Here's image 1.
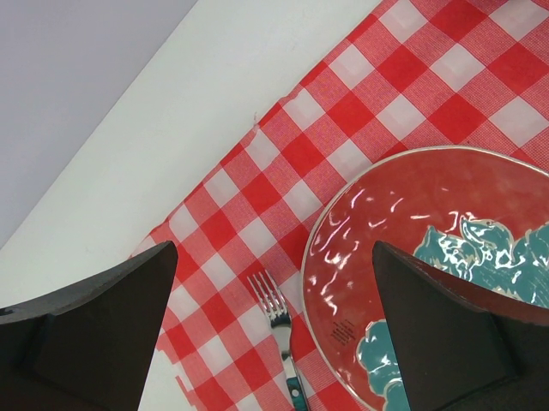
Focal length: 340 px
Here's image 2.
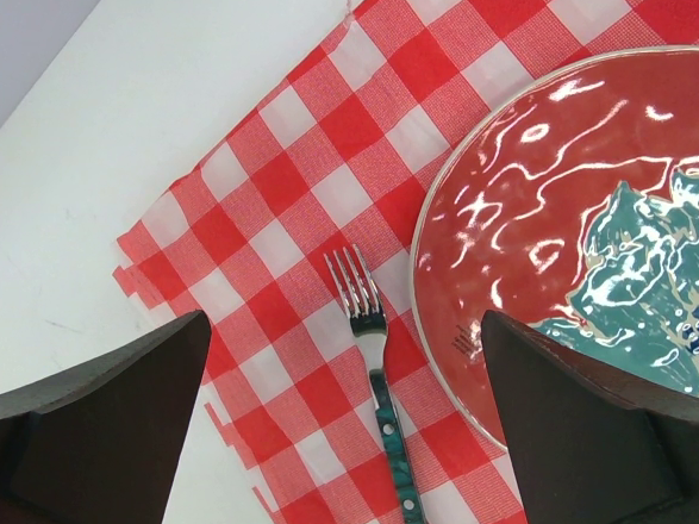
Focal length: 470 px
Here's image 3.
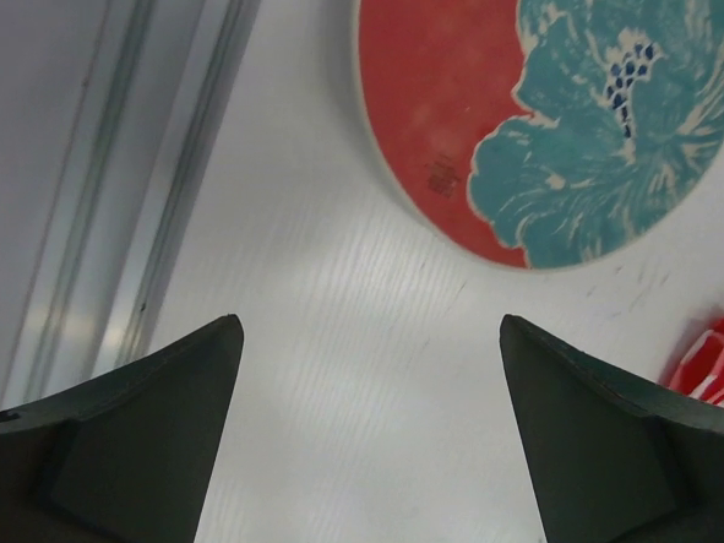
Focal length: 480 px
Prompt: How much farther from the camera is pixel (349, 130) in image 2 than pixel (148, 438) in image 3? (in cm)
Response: 20.0

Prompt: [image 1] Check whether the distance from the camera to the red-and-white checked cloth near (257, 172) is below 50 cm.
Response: Yes

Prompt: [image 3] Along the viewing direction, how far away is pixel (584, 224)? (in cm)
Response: 25.4

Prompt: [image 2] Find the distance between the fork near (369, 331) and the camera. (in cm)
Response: 28.6

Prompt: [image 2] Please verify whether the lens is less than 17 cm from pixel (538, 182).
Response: No

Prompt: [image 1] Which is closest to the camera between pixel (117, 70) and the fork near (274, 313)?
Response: fork near (274, 313)

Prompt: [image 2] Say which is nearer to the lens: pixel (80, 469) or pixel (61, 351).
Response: pixel (80, 469)

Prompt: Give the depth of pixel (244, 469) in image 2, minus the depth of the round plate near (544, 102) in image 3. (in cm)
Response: 8.0

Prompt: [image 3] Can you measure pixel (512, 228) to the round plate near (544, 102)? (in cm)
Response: 6.5

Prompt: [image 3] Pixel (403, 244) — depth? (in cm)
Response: 25.1

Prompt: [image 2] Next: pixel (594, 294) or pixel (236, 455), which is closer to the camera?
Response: pixel (594, 294)

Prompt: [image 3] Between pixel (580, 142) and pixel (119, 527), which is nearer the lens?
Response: pixel (119, 527)

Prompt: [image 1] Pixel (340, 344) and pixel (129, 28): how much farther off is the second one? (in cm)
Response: 8.2

